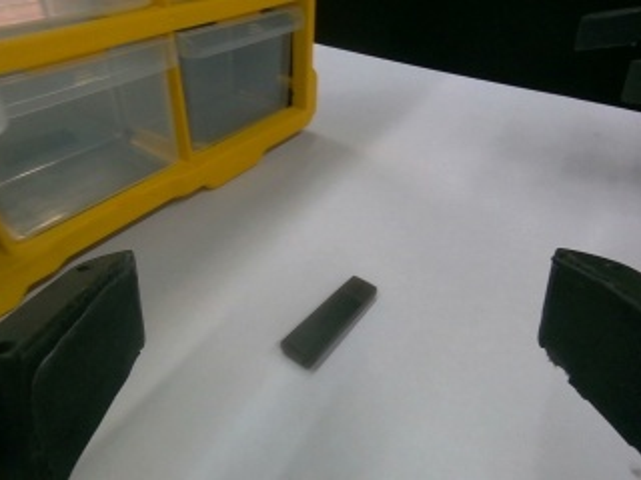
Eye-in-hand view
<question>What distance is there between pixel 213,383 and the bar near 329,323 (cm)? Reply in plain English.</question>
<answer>Straight line: 6.2 cm.</answer>
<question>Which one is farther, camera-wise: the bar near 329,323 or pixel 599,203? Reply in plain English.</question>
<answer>Pixel 599,203 is more distant.</answer>
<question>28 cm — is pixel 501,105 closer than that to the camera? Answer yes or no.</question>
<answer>no</answer>
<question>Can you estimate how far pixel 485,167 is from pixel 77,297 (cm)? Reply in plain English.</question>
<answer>About 34.6 cm.</answer>
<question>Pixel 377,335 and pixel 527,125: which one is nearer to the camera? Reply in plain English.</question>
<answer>Pixel 377,335 is nearer.</answer>
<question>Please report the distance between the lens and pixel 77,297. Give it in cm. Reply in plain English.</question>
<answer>It's roughly 7.0 cm from the lens.</answer>
